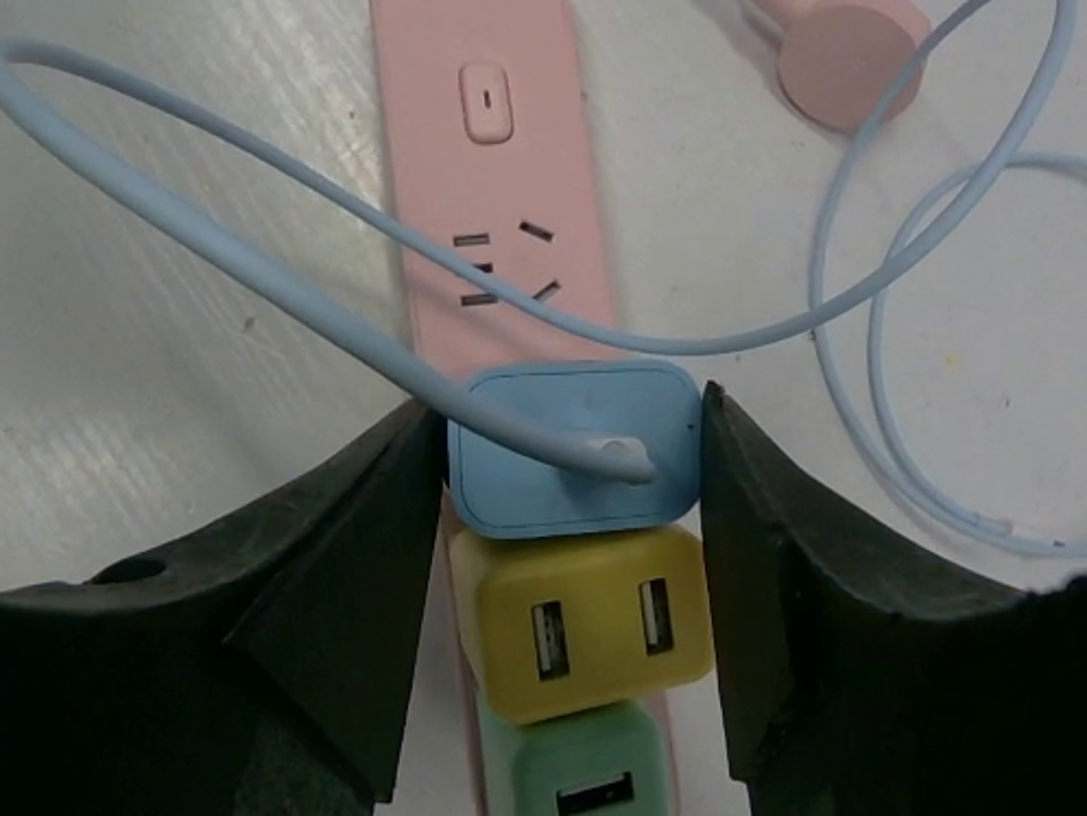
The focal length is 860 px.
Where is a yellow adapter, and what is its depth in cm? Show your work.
Location: (577, 620)
Opposite edges: (573, 537), (595, 706)
Apparent span = sqrt((595 - 573)^2 + (706 - 537)^2) = 170 px
Physical span ≈ 2.7 cm
Distance from the camera = focal length * physical span / apparent span = 860 * 2.7 / 170 = 13.7 cm
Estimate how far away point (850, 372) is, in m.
0.233
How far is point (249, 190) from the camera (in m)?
0.198
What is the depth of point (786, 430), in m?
0.227
